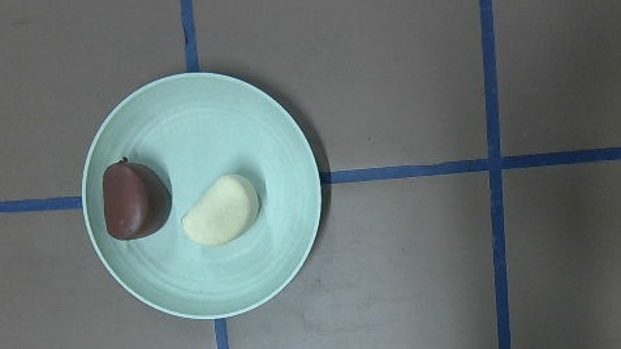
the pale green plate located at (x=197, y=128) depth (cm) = 50.7
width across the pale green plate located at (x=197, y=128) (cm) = 19.9
